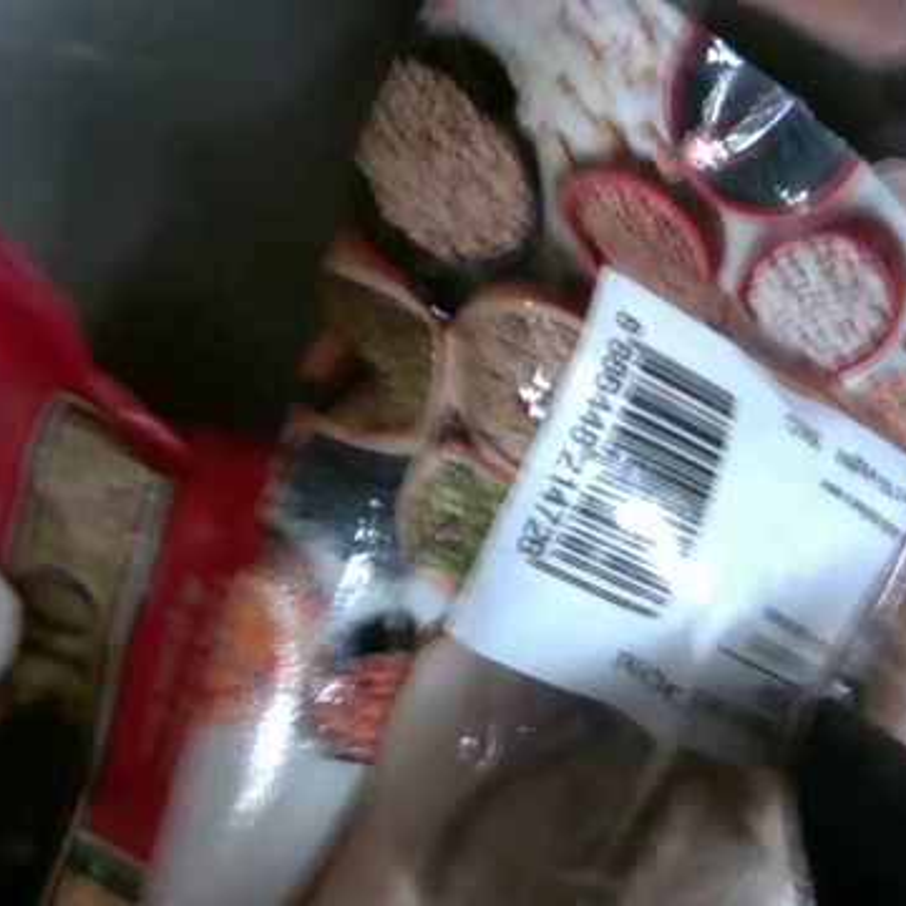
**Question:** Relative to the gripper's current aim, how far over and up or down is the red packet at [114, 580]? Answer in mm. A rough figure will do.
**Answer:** left 32 millimeters, then up 21 millimeters

